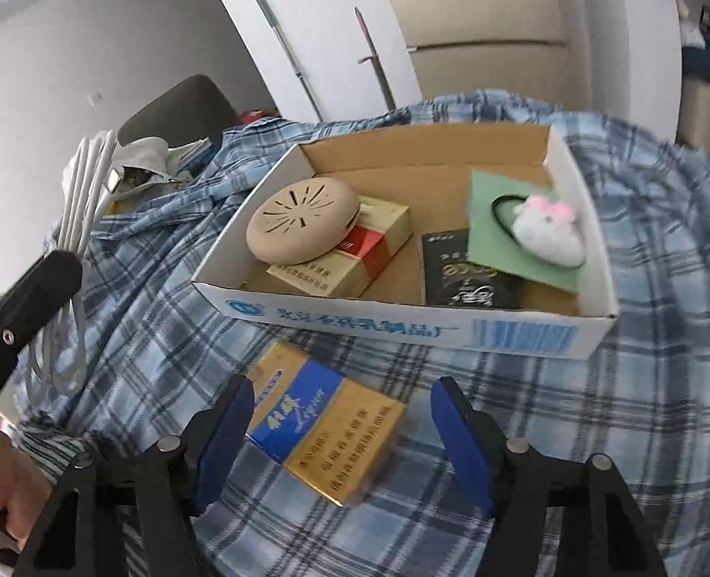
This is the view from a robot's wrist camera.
- The beige round case near (301,228) and the black pack near (470,272): which is further from the camera?
- The beige round case.
- In this picture, how far from the camera is the spot at pixel (378,241)?
- Around 7.6 inches.
- camera to the gold-red pack near (366,257) distance pls
- Around 7.4 inches.
- Camera-to-cardboard box near (407,322) range?
- Around 5.8 inches.
- How far is the blue-gold pack near (335,428) from me, looking through this camera?
- Around 5.1 inches.
- How far away does the green card near (496,241) sit from the point where this was shot?
- Around 6.4 inches.
- Camera-to-spot at pixel (337,538) range?
- Around 4.4 inches.
